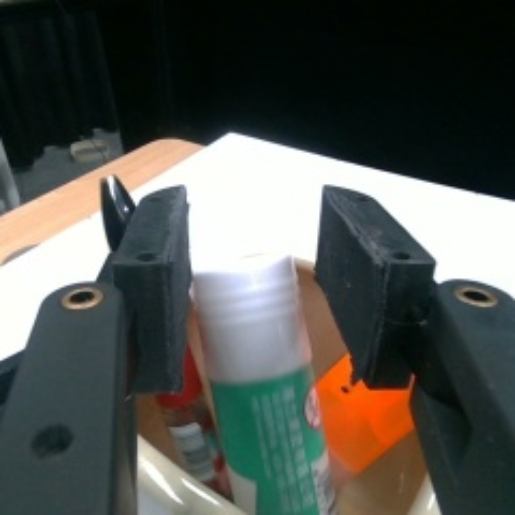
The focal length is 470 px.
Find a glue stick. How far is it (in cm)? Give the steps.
Location: (256, 348)
Edge pixels: (212, 397), (312, 380)
Apparent size = sqrt((312 - 212)^2 + (397 - 380)^2) = 101 px
Physical size ≈ 2.1 cm
Depth = focal length * physical size / apparent size = 470 * 2.1 / 101 = 9.8 cm
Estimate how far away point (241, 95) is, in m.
1.075
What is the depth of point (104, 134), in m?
2.271
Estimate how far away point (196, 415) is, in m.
0.102
